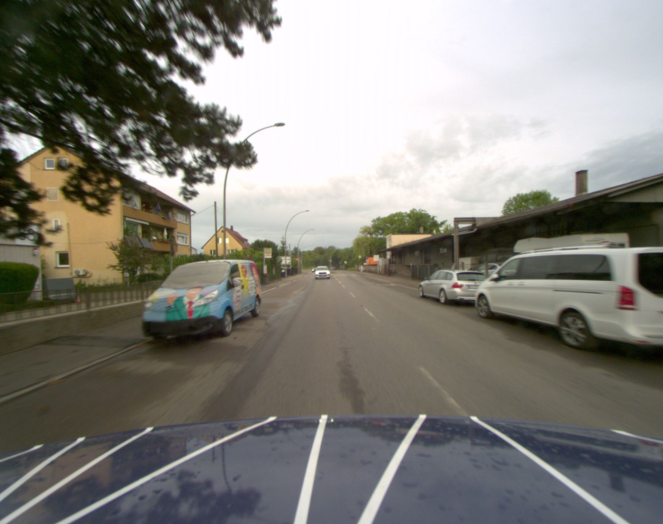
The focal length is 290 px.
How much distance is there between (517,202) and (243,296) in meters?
48.7

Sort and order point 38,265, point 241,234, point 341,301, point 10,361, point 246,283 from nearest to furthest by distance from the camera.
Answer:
point 10,361 → point 246,283 → point 341,301 → point 38,265 → point 241,234

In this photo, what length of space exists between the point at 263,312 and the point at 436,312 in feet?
20.6

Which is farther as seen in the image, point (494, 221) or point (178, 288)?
point (494, 221)

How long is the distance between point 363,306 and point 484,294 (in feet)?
15.0

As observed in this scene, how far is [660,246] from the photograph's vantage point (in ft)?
44.7

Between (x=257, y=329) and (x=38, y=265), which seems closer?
(x=257, y=329)

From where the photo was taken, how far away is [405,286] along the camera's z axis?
23.0 metres

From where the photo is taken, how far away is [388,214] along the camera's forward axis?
72178 millimetres

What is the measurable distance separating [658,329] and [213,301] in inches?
301

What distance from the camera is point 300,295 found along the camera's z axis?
16.9 meters

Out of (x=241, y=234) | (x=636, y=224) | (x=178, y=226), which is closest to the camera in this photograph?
(x=636, y=224)

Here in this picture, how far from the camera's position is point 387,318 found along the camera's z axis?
908 cm

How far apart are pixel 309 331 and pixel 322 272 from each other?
29796 millimetres

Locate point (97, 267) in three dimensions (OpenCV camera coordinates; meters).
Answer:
(-19.86, 0.49, 24.10)

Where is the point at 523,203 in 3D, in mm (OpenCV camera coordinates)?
(28924, -8829, 45028)

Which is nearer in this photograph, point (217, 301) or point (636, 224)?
point (217, 301)

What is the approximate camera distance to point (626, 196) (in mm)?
12857

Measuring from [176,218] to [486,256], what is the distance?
107 feet

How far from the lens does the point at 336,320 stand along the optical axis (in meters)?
8.91

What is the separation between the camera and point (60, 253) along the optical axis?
24.1 metres

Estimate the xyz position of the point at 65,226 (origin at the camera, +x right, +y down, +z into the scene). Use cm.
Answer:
(-2235, -298, 2397)

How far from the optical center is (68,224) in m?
24.0
